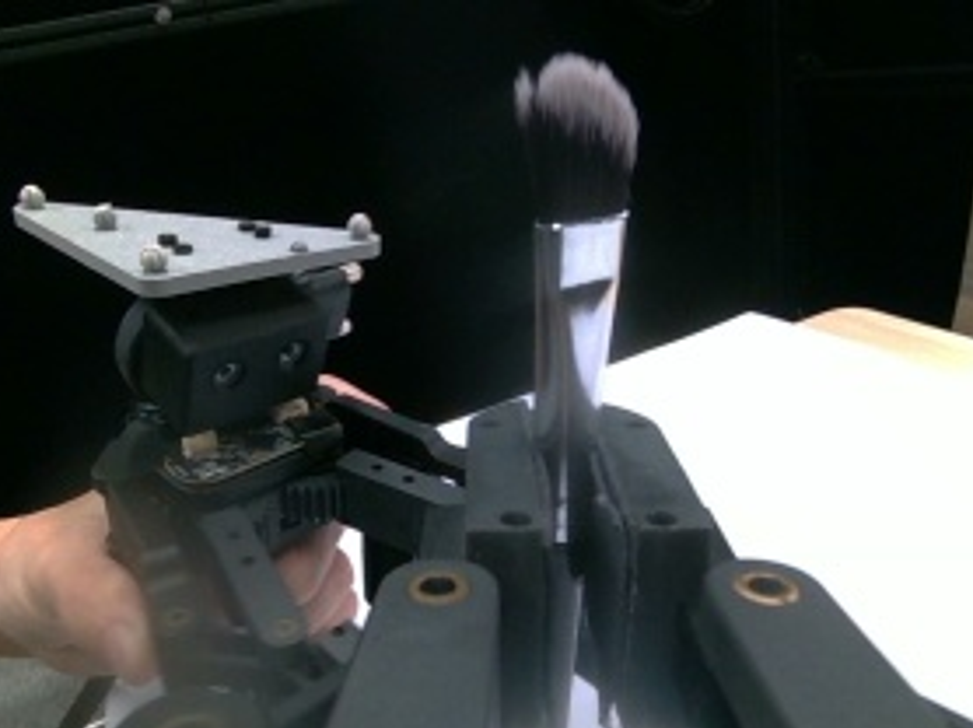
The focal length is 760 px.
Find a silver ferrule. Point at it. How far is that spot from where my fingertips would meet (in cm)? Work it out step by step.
Where the fingertips would meet: at (548, 462), depth ≈ 11.2 cm
Silver ferrule: at (579, 250), depth ≈ 7.8 cm
Ahead = object depth − fingertip depth = 7.8 − 11.2 = -3.4 cm
Right of the fingertips ≈ 0.1 cm
Down from the fingertips ≈ -2.4 cm
Straight-line distance = √(ahead² + right² + down²) = √((-3.4)² + 0.1² + (-2.4)²) = 4.2 cm
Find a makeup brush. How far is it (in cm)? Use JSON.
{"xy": [575, 110], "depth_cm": 7.3}
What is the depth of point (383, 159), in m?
1.127
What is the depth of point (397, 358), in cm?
118.7
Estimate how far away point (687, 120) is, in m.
1.319
